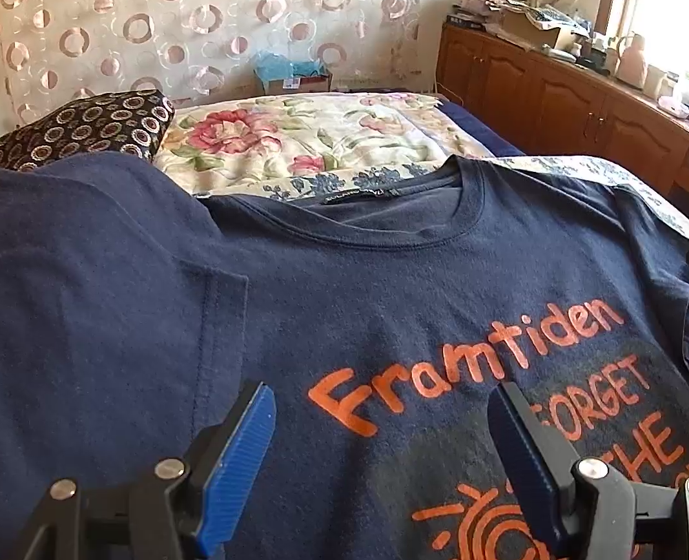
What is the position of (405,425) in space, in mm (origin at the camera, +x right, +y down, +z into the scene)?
(25, 62, 159)

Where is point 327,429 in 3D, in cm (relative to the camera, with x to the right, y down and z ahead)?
(-0.8, 6.2, 15.8)

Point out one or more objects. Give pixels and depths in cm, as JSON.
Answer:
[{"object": "navy T-shirt", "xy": [386, 310], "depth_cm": 20.8}]

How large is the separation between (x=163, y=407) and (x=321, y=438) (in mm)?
66

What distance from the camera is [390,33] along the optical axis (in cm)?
175.8

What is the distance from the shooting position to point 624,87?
3.585 feet

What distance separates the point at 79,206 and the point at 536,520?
0.203 meters

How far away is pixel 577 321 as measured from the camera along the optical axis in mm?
205

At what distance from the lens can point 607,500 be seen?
5.5 cm

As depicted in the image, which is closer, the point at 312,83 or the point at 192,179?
the point at 192,179

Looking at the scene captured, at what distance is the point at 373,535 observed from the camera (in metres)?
0.122

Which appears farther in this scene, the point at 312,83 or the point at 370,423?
the point at 312,83

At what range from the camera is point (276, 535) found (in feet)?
0.403

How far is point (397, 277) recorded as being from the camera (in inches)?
8.96

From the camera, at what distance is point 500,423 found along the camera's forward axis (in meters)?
0.096

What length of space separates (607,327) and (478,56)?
1920mm

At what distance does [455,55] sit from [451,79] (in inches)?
5.84
